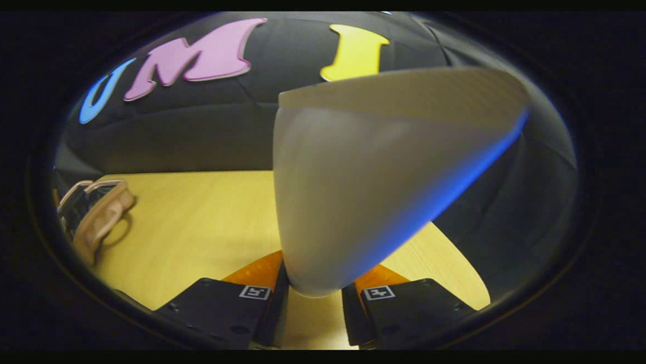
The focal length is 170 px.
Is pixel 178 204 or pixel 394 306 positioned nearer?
pixel 394 306

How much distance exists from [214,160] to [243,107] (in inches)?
7.39

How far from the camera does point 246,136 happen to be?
0.37 meters

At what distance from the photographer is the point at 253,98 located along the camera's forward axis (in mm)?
306

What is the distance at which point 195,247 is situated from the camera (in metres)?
0.14

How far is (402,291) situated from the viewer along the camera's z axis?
0.06m

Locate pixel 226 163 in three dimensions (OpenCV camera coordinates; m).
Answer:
(-0.263, -0.063, 0.400)

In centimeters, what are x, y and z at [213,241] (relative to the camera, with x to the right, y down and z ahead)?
(-13.6, 8.2, 16.1)

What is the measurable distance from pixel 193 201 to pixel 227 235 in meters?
0.13

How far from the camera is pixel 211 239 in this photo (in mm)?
163

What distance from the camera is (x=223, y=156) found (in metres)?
0.38

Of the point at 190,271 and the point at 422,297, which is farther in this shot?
the point at 190,271

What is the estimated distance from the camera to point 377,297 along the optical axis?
59 mm

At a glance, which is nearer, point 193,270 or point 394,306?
point 394,306

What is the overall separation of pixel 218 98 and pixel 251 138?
15.5 cm

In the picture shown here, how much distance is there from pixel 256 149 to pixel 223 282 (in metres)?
0.39

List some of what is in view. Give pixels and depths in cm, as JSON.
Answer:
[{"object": "counter", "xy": [190, 225], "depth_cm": 17.6}]

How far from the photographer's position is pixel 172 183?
28.0 centimetres
